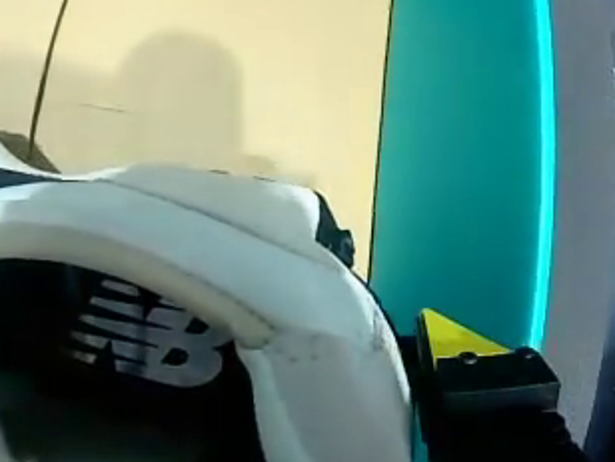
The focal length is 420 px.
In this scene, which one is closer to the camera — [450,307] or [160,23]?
[450,307]

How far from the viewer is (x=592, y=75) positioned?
324mm

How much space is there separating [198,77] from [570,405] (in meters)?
0.425

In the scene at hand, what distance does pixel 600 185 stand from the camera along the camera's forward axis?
1.082 ft

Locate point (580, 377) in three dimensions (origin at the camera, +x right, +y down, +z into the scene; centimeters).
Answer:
(25.6, 15.6, 33.7)

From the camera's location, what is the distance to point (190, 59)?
0.729 ft

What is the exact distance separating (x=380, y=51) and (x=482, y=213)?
0.479ft

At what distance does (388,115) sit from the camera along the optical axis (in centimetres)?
24.7

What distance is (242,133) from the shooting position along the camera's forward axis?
0.770ft

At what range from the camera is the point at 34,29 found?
0.192 meters

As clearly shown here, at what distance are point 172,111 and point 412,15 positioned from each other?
0.152 m

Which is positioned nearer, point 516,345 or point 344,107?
point 516,345

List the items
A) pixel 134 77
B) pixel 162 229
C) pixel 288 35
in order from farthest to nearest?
pixel 288 35
pixel 134 77
pixel 162 229

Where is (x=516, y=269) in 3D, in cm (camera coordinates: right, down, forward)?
(7.4, 1.6, 13.9)

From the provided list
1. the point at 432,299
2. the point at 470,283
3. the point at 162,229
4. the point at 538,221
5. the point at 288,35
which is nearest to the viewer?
the point at 162,229

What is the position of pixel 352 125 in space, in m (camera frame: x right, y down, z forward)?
(0.027, -0.064, 0.252)

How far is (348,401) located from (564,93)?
35.6cm

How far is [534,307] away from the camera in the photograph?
131mm

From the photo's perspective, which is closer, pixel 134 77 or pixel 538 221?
pixel 538 221

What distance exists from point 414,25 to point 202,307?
21.3cm

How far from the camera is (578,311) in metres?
0.328

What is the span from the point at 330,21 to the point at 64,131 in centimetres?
17.5

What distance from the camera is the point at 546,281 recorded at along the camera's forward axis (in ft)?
0.433
